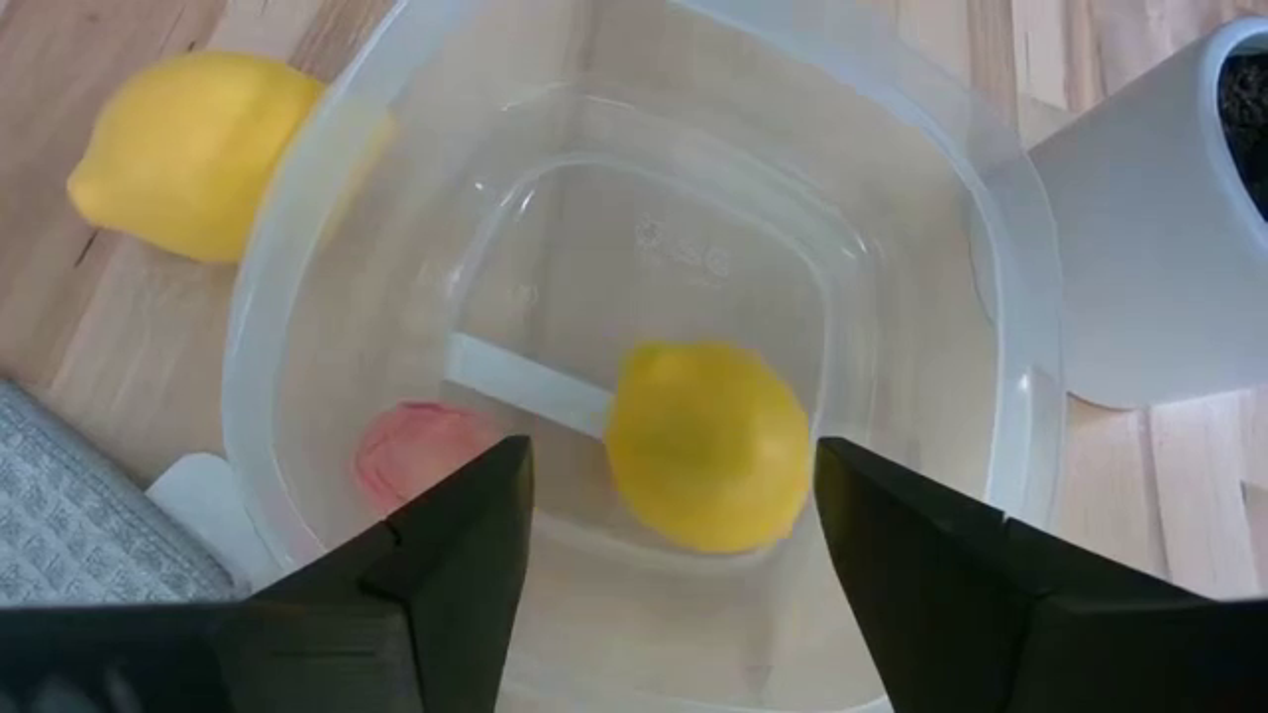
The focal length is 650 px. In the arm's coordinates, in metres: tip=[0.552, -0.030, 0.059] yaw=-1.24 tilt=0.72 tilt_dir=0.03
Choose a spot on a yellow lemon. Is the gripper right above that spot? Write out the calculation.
Yellow lemon: pixel (708, 440)
Going straight down, the gripper lands at: (644, 486)
Error right in the picture: about 0.011 m
Error up in the picture: about 0.009 m
Picture right, in the arm's axes = (cos(yaw), sin(yaw)) = (cos(-1.24), sin(-1.24)) = (0.325, -0.946)
Picture up, in the arm's axes = (-sin(yaw), cos(yaw)) = (0.946, 0.325)
Move = error right * picture right + error up * picture up = 0.011 * (0.325, -0.946) + 0.009 * (0.946, 0.325) = (0.012, -0.007) m
Target = tip + move = (0.552, -0.030) + (0.012, -0.007) = (0.564, -0.037) m
Length of the move = sqrt(0.012^2 + (-0.007)^2) = 0.014 m
Lined up (within 0.02 m)? 0.014 < 0.02, so yes
